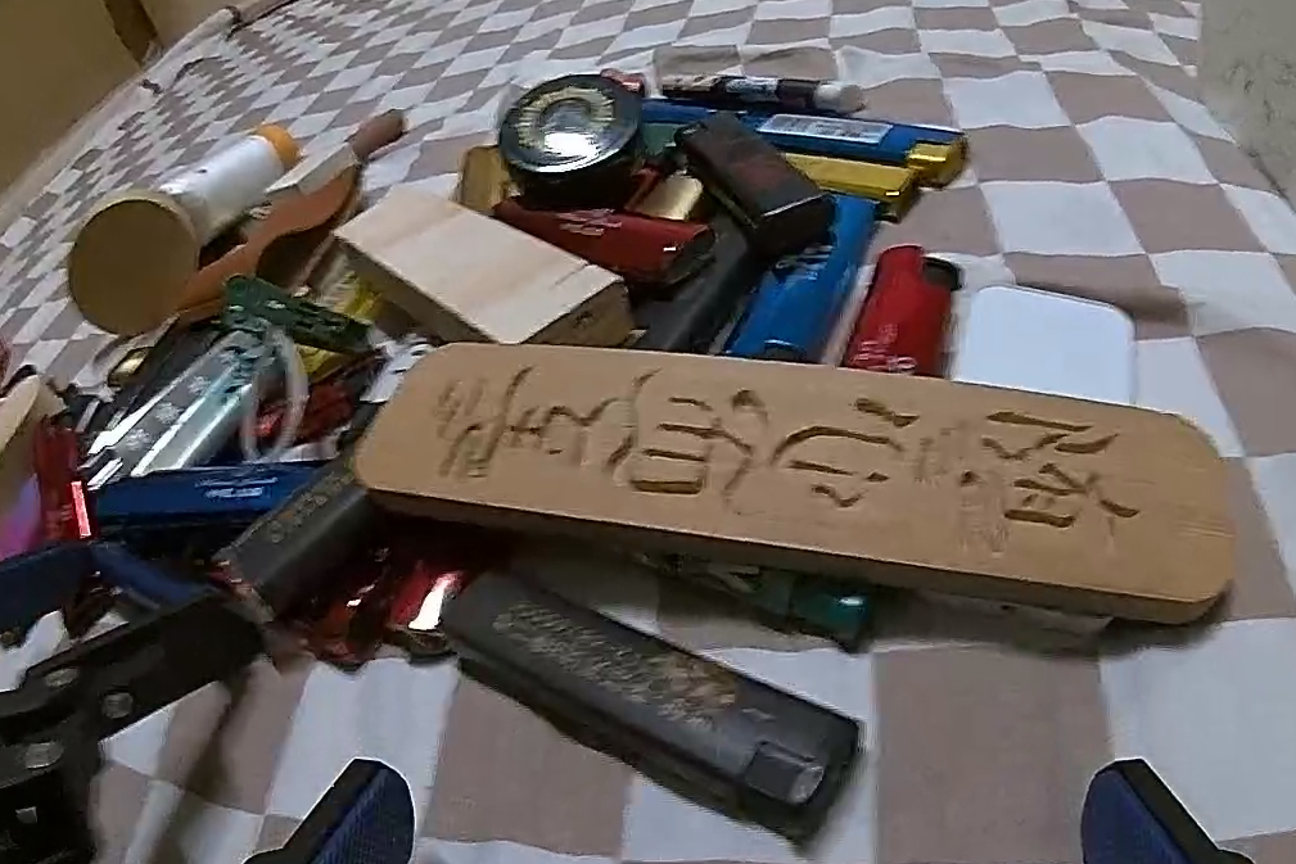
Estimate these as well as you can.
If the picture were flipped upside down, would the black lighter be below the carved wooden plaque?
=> No.
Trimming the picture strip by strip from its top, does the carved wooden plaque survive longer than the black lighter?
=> No.
